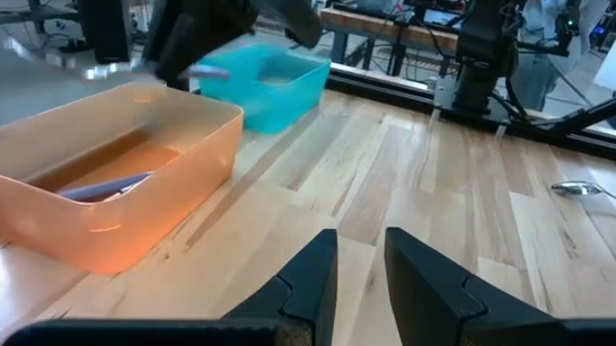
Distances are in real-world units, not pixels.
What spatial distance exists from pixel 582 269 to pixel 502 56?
1.136 ft

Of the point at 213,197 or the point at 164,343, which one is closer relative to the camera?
the point at 164,343

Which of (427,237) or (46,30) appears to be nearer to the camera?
(427,237)

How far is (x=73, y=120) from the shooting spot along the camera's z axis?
1.078ft

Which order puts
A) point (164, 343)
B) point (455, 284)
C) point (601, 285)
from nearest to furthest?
point (164, 343)
point (455, 284)
point (601, 285)

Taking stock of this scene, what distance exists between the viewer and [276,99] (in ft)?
1.461

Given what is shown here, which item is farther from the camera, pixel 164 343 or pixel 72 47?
pixel 72 47

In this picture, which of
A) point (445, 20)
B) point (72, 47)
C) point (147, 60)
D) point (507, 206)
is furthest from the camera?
point (72, 47)

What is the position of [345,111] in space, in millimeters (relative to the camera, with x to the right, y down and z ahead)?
(61, -97, 577)

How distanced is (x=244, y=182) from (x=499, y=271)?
250mm

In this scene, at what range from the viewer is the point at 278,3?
219 millimetres

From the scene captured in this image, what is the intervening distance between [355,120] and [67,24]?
13.582 feet

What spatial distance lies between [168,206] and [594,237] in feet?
1.362

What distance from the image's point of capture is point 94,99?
0.343 m

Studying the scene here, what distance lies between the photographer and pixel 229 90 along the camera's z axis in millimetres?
458

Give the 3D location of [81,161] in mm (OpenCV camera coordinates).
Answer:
(-205, -10, 345)

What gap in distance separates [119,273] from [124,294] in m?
0.021

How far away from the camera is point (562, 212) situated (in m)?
0.396

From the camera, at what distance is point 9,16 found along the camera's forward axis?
3.348 m

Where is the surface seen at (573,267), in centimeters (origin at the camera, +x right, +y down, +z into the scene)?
(24.4, 8.7, 31.5)

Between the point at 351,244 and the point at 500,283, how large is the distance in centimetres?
12.7

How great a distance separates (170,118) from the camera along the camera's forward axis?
396 mm

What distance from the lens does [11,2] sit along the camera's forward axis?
3.454 meters
